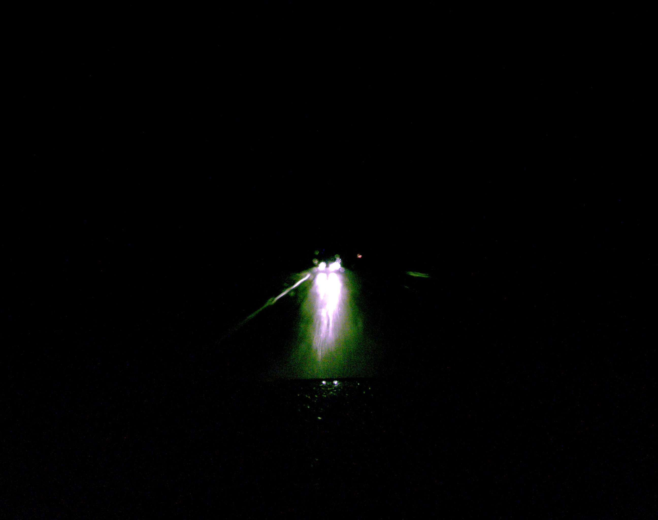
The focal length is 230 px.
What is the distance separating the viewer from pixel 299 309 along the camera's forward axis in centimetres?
815

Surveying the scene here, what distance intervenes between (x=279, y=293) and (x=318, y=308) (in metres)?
2.93

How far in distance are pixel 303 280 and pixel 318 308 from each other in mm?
11119

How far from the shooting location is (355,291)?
11689 mm

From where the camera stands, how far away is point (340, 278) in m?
21.0

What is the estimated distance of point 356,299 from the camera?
9446 mm

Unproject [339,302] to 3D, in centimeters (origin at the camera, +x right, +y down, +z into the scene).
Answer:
(34, 156, 911)

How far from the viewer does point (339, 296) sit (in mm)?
10553

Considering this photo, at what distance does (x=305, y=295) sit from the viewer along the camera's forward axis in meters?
11.4

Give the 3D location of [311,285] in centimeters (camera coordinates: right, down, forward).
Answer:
(-129, 154, 1540)

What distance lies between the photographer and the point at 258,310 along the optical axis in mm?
7505

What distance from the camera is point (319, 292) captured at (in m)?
12.2

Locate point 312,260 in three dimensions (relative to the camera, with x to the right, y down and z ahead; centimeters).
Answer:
(-598, -78, 7832)

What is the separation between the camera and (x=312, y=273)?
93.7 ft
